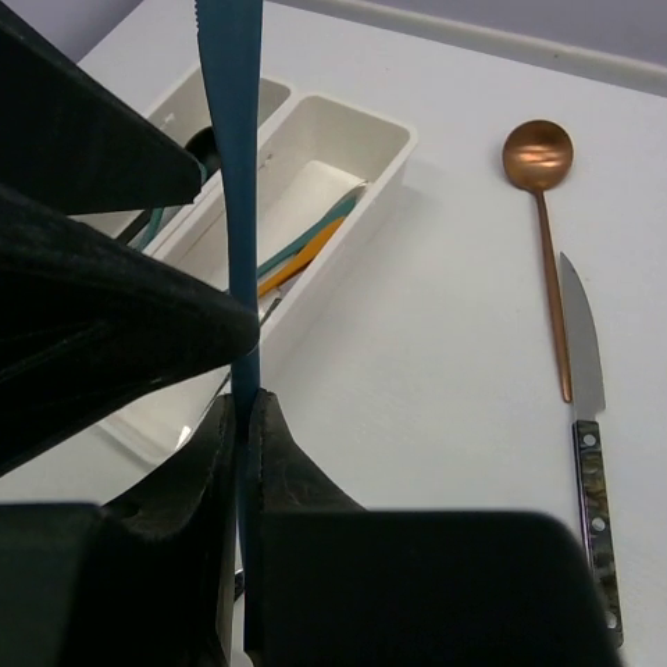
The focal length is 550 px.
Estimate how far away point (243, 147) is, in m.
0.123
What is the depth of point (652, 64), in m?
0.456
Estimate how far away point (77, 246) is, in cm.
8.7
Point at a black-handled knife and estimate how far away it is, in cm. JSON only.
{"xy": [588, 388], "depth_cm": 32.4}
